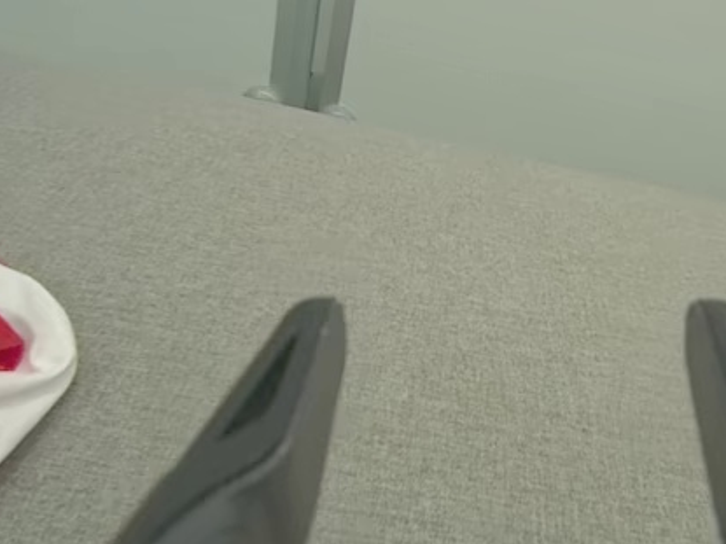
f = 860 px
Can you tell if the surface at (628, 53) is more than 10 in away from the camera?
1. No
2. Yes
2.
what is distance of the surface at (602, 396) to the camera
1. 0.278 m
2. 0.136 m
1.
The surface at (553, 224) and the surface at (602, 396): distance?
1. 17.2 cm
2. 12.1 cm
2.
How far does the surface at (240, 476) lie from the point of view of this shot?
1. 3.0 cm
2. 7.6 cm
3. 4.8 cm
2.
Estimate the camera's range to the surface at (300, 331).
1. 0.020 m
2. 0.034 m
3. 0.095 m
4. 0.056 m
3.
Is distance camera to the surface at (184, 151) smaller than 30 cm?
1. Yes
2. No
2.
